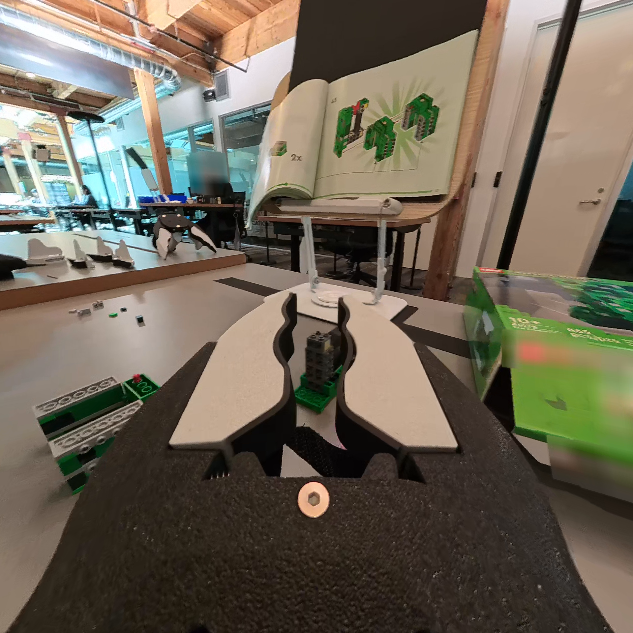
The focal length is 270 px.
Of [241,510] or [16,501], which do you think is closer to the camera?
[241,510]

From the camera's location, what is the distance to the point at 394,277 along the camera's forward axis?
2027 millimetres

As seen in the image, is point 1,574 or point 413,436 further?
point 1,574

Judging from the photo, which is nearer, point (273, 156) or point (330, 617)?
point (330, 617)

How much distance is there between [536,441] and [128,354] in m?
0.381

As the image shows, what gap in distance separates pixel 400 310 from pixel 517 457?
39.4cm

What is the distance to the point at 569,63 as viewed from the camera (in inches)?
93.99

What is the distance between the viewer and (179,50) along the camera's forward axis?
4.347 meters

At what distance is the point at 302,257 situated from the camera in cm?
273.9

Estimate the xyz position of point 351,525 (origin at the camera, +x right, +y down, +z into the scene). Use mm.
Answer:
(6, 36, 46)

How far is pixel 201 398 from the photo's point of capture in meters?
0.073

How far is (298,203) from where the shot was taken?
16.47 inches

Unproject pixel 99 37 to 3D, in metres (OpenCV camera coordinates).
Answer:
(-2.765, -3.549, 3.377)

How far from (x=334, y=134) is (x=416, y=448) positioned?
44.2cm

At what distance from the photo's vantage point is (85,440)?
0.528 feet

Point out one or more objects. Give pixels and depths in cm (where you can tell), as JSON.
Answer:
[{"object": "small grey tower", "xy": [318, 359], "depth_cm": 22.8}, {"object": "bench", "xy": [103, 346], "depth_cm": 32.7}, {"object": "open manual", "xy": [376, 137], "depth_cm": 35.7}, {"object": "green box", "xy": [555, 349]}]

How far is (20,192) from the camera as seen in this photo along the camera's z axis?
470.4cm

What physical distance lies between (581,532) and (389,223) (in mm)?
1616
